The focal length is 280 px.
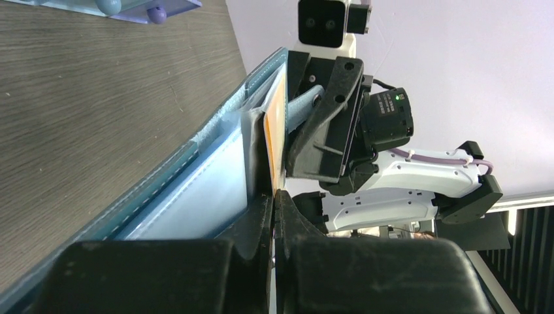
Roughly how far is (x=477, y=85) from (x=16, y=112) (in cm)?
85.8

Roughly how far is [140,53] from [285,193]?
28.9 centimetres

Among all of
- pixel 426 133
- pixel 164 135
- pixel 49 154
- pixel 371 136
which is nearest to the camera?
pixel 49 154

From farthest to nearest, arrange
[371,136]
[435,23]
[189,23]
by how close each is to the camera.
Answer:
[435,23] > [189,23] > [371,136]

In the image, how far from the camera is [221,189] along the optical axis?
0.315 ft

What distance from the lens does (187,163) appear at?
8.5 centimetres

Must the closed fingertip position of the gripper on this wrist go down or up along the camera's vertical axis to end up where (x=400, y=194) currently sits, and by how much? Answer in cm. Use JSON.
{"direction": "down", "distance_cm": 4.7}

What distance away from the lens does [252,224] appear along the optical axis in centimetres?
9.3

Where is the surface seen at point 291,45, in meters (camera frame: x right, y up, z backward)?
(0.035, 0.284, -0.712)

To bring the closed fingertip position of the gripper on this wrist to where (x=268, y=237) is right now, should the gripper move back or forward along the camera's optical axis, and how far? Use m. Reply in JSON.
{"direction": "back", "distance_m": 0.064}

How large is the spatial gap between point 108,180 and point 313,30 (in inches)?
8.90

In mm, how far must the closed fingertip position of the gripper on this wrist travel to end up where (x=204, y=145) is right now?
65

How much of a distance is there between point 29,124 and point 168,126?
16.5 cm

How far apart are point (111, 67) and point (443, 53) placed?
0.713 meters

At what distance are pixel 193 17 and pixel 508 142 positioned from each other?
828mm

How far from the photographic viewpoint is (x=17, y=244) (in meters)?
0.175

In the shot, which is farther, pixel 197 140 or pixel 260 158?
pixel 260 158

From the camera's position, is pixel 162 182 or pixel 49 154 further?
pixel 49 154

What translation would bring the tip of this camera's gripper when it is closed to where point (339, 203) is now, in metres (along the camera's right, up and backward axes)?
(0.119, -0.067, -0.375)

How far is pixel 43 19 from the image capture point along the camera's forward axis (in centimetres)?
21.8

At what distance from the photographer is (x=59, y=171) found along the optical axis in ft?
0.684

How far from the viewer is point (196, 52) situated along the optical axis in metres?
0.470

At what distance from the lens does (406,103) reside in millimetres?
290

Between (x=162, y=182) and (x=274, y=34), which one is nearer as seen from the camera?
(x=162, y=182)

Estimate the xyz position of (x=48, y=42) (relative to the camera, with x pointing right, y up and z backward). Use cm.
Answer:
(-17.9, 9.0, -21.9)

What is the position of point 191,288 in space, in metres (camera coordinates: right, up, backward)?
(-0.009, -0.014, -0.030)

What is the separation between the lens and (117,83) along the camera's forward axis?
28.2cm
